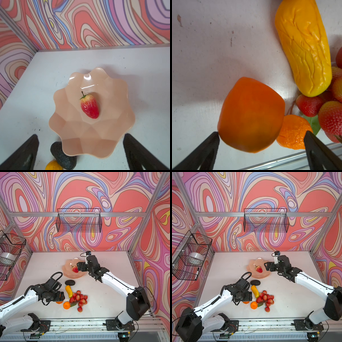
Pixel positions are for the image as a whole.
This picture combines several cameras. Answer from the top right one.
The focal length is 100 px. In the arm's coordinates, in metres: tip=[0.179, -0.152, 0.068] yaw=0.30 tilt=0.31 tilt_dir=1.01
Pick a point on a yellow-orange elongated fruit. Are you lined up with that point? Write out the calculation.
Yellow-orange elongated fruit: at (304, 48)
Spot straight below the gripper: (259, 138)
Gap right in the image: about 0.063 m
Gap up in the image: about 0.081 m
Image right, in the arm's axes = (cos(yaw), sin(yaw)) = (cos(0.30), sin(0.30)) = (0.955, 0.296)
Image up, in the arm's axes = (-sin(yaw), cos(yaw)) = (-0.296, 0.955)
Move = gap right * image right + gap up * image up = 0.063 * (0.955, 0.296) + 0.081 * (-0.296, 0.955) = (0.036, 0.096) m
New position = tip + move = (0.179, -0.152) + (0.036, 0.096) = (0.215, -0.056) m
Length of the move = sqrt(0.036^2 + 0.096^2) = 0.103 m
Lined up (within 0.02 m)? 0.103 >= 0.02, so no
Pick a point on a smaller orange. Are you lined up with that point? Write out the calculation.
Smaller orange: at (292, 132)
Spot straight below the gripper: (259, 138)
Gap right in the image: about 0.050 m
Gap up in the image: about -0.020 m, ignoring height (the point only appears above the landing spot because of the viewpoint)
Image right, in the arm's axes = (cos(yaw), sin(yaw)) = (cos(0.30), sin(0.30)) = (0.955, 0.296)
Image up, in the arm's axes = (-sin(yaw), cos(yaw)) = (-0.296, 0.955)
Move = gap right * image right + gap up * image up = 0.050 * (0.955, 0.296) + (-0.020) * (-0.296, 0.955) = (0.054, -0.004) m
New position = tip + move = (0.179, -0.152) + (0.054, -0.004) = (0.233, -0.156) m
Length of the move = sqrt(0.054^2 + (-0.004)^2) = 0.054 m
Lined up (within 0.02 m)? 0.054 >= 0.02, so no
